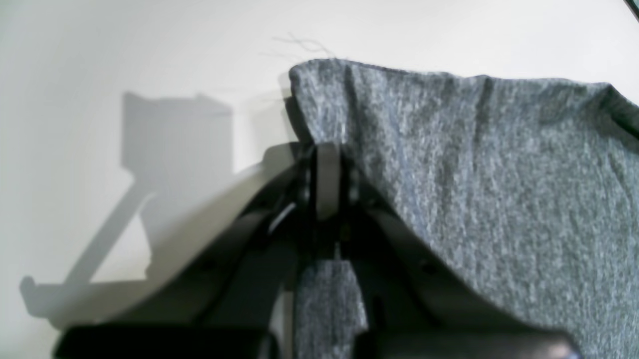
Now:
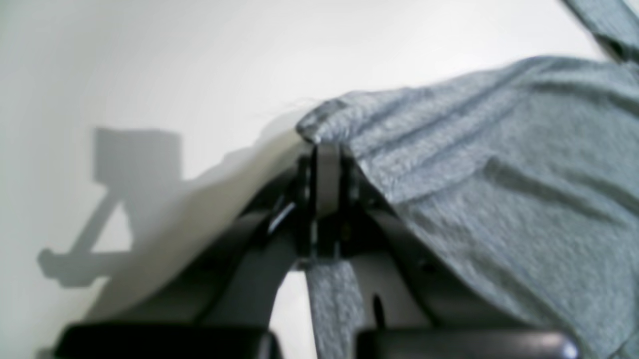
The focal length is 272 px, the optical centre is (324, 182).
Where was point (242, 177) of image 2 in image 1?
hidden
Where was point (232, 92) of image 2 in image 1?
[210, 152]
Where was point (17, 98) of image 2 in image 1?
out of view
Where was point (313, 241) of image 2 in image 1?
on the gripper
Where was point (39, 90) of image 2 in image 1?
out of view
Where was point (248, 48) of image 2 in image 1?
[242, 80]
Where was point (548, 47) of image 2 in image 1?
out of view
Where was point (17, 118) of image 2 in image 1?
out of view
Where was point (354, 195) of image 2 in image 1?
on the gripper
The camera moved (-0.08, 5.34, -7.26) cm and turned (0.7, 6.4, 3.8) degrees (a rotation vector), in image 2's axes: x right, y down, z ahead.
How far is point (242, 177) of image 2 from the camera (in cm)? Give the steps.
Match in image 1: hidden, so can't triangulate
Depth ≈ 17.6 cm
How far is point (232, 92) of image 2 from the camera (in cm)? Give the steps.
Match in image 1: (210, 152)
Lens distortion: small
Without the rotation = (210, 152) rotated by (-0.7, -6.4, -3.8) degrees = (171, 163)
Disparity in y = 163 - 92 = 71 px
Pixels from centre = 163 - 182 = -19 px
Depth = (focal length · move down - pixels from centre · move ahead) / disparity = (272 · 5.34 - (-19) · (-7.26)) / 71 = (1452.48 - 137.94) / 71 = 1314.54 / 71 = 18.5 cm
